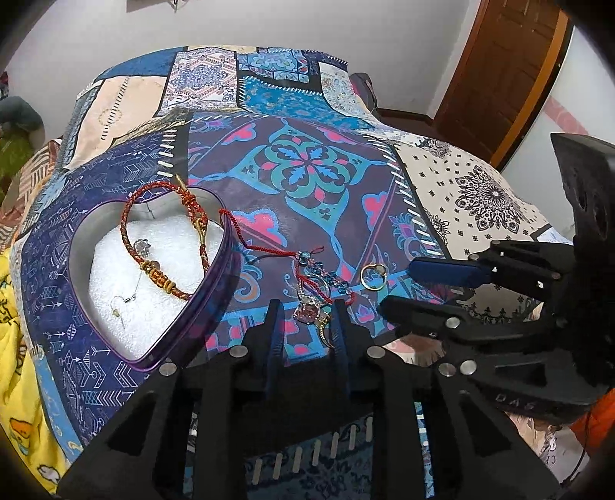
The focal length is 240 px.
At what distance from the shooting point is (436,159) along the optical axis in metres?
0.249

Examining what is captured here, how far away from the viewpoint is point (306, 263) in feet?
0.487

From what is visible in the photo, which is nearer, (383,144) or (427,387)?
(427,387)

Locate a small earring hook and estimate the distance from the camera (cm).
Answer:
(123, 304), 8.8 cm

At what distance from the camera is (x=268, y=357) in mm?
77

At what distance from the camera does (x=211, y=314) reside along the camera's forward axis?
107 millimetres

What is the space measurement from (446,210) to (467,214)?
2.8 cm

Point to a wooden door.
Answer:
[511,73]

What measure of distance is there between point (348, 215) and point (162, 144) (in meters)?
0.166

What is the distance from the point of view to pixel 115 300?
0.287 feet

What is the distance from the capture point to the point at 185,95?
1.161 feet

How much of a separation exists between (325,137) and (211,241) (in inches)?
6.17

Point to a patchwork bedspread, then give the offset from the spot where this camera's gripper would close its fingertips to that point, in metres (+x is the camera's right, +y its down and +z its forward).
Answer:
[315,169], offset (0.006, -0.096, 0.047)

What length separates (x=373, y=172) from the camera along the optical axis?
0.645 ft

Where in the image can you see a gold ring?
(373,275)

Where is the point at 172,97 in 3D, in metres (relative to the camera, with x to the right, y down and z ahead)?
(-0.277, -0.307, 0.351)

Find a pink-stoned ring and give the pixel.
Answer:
(309, 309)

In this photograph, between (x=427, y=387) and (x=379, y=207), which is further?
(x=379, y=207)

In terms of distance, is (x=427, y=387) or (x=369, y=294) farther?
(x=369, y=294)

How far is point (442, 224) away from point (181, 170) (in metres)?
0.233

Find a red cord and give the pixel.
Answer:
[271, 250]

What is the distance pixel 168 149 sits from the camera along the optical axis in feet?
0.516

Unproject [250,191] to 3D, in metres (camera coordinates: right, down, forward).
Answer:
(-0.041, -0.040, 0.161)
